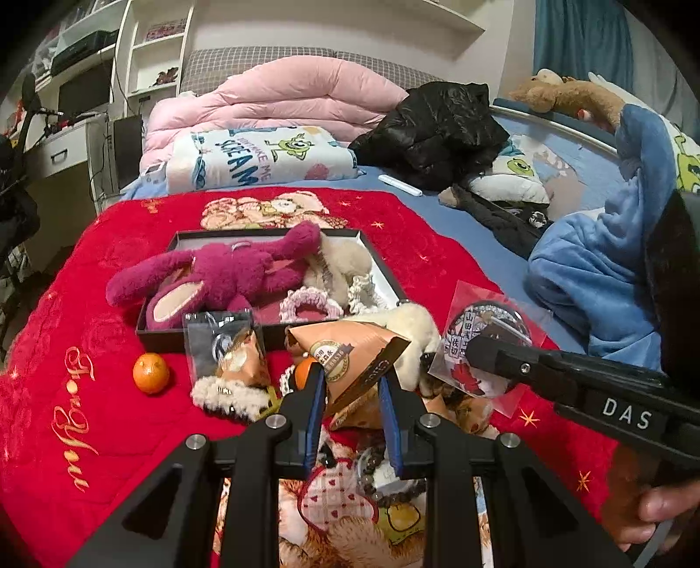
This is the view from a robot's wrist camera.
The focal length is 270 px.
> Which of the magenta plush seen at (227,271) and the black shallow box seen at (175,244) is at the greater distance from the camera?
black shallow box
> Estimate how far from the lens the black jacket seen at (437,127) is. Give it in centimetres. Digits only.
78.9
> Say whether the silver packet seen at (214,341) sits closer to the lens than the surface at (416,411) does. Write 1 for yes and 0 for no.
0
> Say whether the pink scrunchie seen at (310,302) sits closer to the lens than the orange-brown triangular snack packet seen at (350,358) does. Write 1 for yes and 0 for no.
0
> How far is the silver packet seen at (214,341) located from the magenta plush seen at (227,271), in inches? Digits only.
3.2
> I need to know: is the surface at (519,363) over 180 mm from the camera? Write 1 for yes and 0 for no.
0
